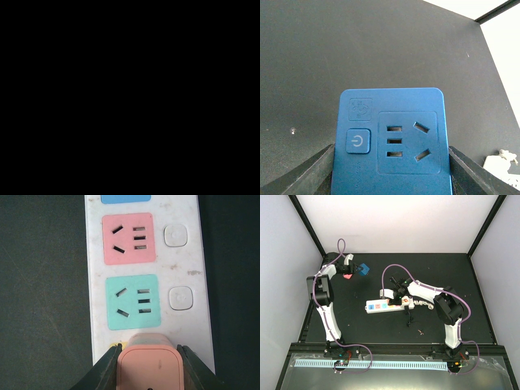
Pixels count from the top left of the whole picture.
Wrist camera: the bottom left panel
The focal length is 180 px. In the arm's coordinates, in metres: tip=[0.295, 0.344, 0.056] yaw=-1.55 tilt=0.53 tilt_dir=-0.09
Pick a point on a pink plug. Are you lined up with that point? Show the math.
Pink plug: at (150, 370)
Spot straight below the gripper: (149, 355)
Gap right in the picture ≈ -0.001 m
Gap up in the picture ≈ 0.000 m
Picture right, in the arm's axes = (cos(yaw), sin(yaw)) = (cos(-1.55), sin(-1.55)) = (0.021, -1.000)
Picture up, in the arm's axes = (-sin(yaw), cos(yaw)) = (1.000, 0.021)
Move = gap right × picture right + gap up × picture up = -0.001 × (0.021, -1.000) + 0.000 × (1.000, 0.021) = (0.000, 0.001) m
Target = tip + move = (0.295, 0.344) + (0.000, 0.001) = (0.295, 0.345) m
Distance to move = √(0.000² + 0.001²) = 0.001 m
Lined up (within 0.02 m)? 0.001 < 0.02, so yes
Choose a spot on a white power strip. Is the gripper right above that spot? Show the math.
White power strip: at (193, 263)
Spot straight below the gripper: (149, 355)
Gap right in the picture ≈ 0.031 m
Gap up in the picture ≈ 0.054 m
Picture right, in the arm's axes = (cos(yaw), sin(yaw)) = (cos(-1.55), sin(-1.55)) = (0.021, -1.000)
Picture up, in the arm's axes = (-sin(yaw), cos(yaw)) = (1.000, 0.021)
Move = gap right × picture right + gap up × picture up = 0.031 × (0.021, -1.000) + 0.054 × (1.000, 0.021) = (0.055, -0.030) m
Target = tip + move = (0.295, 0.344) + (0.055, -0.030) = (0.350, 0.314) m
Distance to move = √(0.055² + (-0.030)²) = 0.063 m
Lined up (within 0.02 m)? 0.063 ≥ 0.02, so no
